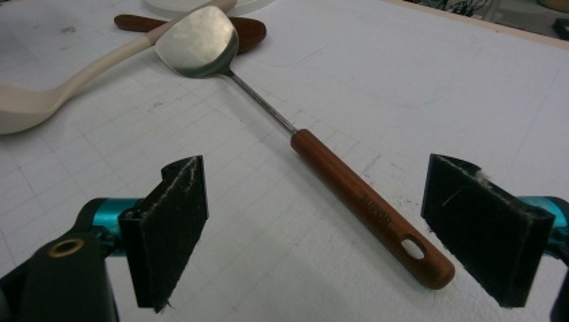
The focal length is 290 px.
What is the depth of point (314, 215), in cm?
18.5
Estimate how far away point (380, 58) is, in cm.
30.8
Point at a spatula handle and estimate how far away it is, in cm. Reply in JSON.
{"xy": [369, 201], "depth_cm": 16.9}
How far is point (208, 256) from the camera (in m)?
0.169
